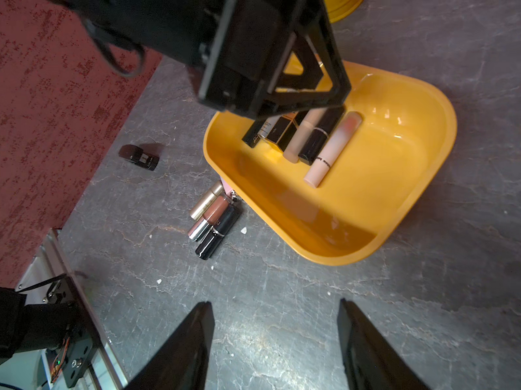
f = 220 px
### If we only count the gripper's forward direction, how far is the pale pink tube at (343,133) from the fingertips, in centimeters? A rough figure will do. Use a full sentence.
Depth-wise, along the approach, the pale pink tube at (343,133) lies in front of the fingers by 19 cm.

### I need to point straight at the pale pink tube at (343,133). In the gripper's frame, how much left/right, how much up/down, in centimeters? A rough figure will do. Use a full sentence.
To line the gripper up with the pale pink tube at (343,133) in its own frame, it should move 8 cm to the right and 3 cm up.

